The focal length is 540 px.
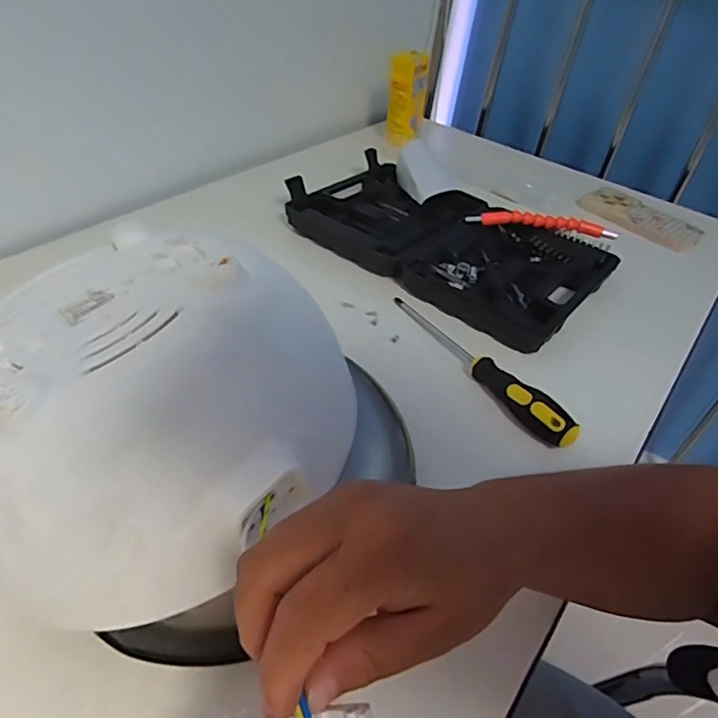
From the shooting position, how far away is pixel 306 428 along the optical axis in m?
0.27

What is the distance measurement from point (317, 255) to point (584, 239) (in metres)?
0.32

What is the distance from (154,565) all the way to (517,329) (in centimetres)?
38.5

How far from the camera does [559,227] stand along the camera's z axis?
0.65 meters

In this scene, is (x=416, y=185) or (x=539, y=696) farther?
(x=416, y=185)

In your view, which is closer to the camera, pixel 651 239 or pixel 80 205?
pixel 651 239

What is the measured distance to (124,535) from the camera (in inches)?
9.20

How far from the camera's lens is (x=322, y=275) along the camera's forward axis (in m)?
0.60

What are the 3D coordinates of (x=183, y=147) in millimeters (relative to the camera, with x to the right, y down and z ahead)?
(-343, -412, 1061)

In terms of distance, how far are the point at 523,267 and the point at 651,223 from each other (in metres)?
0.28

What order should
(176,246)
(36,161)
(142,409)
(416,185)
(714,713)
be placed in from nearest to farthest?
1. (142,409)
2. (176,246)
3. (714,713)
4. (416,185)
5. (36,161)

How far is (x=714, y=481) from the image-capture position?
0.32m

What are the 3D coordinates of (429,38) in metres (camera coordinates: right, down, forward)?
(0.139, -0.630, 1.072)

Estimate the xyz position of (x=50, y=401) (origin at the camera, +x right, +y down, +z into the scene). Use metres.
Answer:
(-0.130, 0.018, 0.229)

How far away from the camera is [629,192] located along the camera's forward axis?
0.82m

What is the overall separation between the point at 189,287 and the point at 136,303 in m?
0.04

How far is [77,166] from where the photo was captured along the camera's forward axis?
1055 mm

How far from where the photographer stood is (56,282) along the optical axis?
0.32 m

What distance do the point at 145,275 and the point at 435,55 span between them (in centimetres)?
96.1

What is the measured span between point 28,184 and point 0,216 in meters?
0.09

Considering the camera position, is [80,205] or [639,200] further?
[80,205]

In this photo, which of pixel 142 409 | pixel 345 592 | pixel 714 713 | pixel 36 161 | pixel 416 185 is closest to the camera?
pixel 345 592

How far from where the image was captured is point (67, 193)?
42.48 inches
